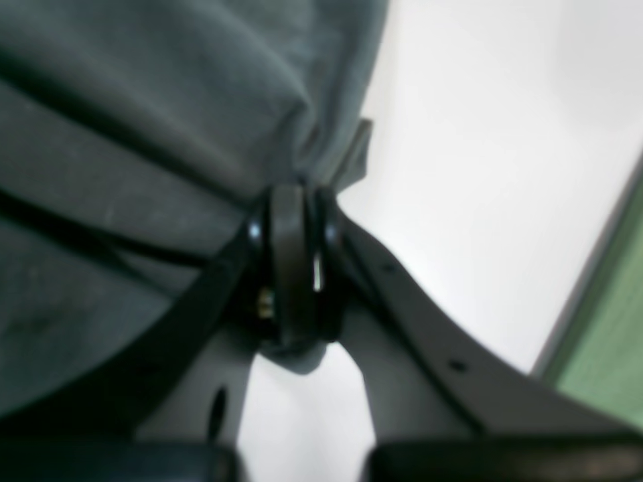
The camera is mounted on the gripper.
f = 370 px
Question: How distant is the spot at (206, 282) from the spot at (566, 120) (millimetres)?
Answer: Close to 191 millimetres.

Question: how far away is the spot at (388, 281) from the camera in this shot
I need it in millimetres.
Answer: About 78 millimetres.

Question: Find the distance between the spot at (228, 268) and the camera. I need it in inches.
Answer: About 3.3 inches from the camera.

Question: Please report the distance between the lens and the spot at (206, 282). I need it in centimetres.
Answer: Close to 7.9 centimetres.

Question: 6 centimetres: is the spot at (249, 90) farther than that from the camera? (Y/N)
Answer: Y

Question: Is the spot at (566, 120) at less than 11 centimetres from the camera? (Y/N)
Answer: N

